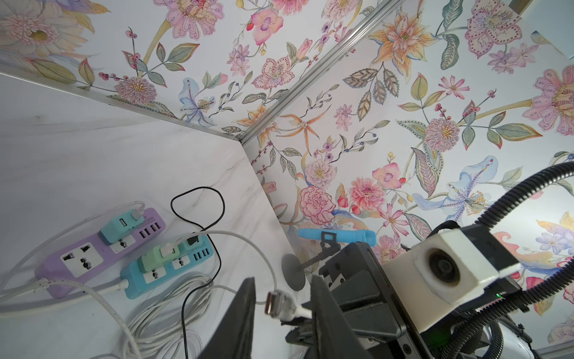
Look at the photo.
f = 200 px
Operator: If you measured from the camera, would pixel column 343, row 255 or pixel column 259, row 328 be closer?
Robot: pixel column 343, row 255
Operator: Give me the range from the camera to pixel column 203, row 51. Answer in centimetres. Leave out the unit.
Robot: 53.0
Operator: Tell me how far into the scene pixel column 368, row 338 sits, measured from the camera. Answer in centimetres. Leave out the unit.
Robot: 13.8
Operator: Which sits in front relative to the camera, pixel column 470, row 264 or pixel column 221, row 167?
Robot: pixel column 470, row 264
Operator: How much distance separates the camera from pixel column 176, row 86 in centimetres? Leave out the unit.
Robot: 57.4
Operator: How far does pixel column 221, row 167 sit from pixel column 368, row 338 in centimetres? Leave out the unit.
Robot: 62.9
